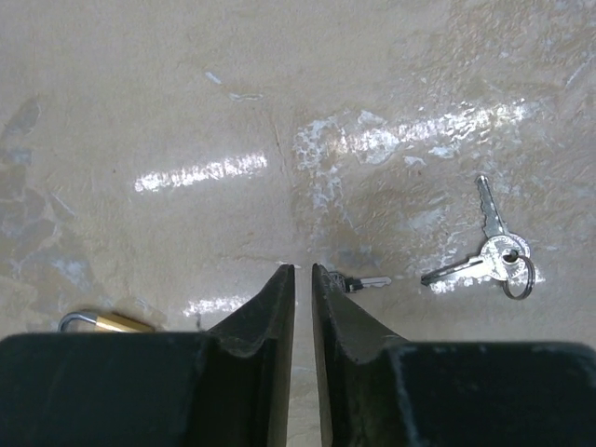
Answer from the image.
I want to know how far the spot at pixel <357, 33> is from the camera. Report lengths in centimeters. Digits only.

16.2

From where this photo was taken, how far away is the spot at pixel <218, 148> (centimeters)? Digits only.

18.3

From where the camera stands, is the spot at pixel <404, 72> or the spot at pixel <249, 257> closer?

spot at pixel <404, 72>

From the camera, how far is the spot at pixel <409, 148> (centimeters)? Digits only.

16.5

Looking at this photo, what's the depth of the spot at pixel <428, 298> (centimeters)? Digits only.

17.2

